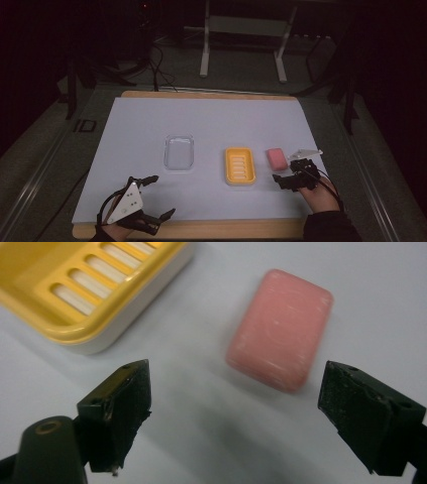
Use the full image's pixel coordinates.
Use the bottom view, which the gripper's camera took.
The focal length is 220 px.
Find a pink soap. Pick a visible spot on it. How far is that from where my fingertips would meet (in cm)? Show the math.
Where the fingertips would meet: at (230, 375), depth ≈ 11.2 cm
Pink soap: at (280, 329), depth ≈ 14.0 cm
Forward = object depth - fingertip depth = 14.0 - 11.2 = 2.8 cm
Right of the fingertips ≈ 3.4 cm
Down from the fingertips ≈ -2.8 cm
Straight-line distance = √(forward² + right² + down²) = √(2.8² + 3.4² + (-2.8)²) = 5.2 cm
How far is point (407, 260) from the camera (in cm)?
20.9
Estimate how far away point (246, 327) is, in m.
0.140
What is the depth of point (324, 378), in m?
0.093
